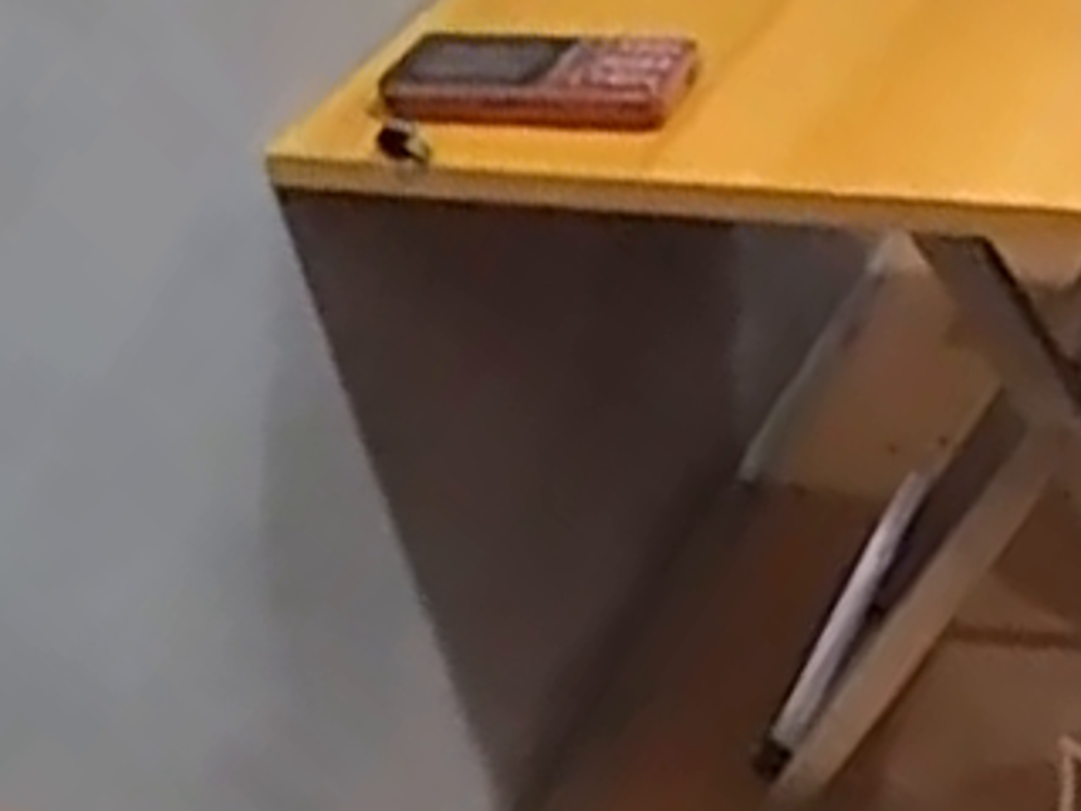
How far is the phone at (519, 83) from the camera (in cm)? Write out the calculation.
Edges: (380, 77), (692, 83)
Actual size across the line of sight ≈ 13.0 cm
Size in the image = √((692 - 380)² + (83 - 77)²) = 312 px
Focal length ≈ 2210 px
Depth = focal length · actual size / size in the image = 2210 · 13.0 / 312 = 92.1 cm
